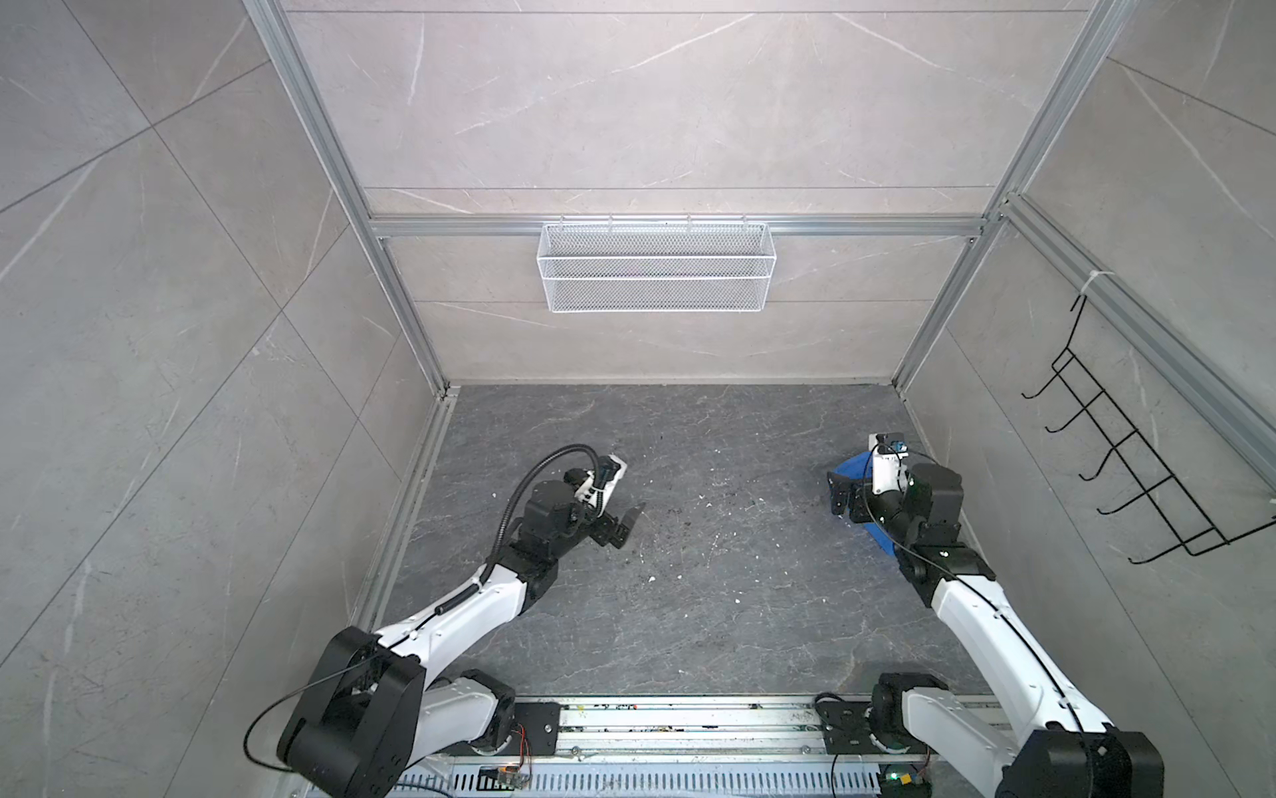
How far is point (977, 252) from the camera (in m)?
0.968
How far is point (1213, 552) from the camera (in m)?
0.577
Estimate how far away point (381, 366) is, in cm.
102.7
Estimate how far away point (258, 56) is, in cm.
70.2
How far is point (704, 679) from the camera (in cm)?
79.7
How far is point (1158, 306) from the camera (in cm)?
65.9
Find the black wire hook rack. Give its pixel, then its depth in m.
(1197, 532), 0.589 m
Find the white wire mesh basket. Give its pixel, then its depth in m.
(577, 275), 0.959 m
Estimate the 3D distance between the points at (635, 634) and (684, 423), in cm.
49.3
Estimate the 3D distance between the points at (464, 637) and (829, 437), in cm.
89.1
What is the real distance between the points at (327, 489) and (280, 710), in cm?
53.9
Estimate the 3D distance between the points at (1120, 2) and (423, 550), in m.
1.416
